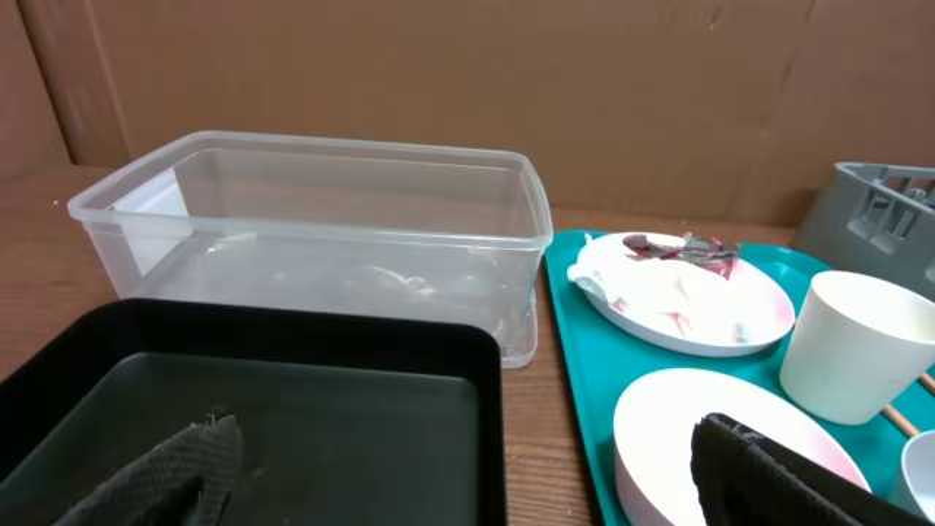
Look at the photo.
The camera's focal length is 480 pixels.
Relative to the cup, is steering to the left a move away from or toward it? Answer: away from
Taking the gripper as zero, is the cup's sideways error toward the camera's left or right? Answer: right
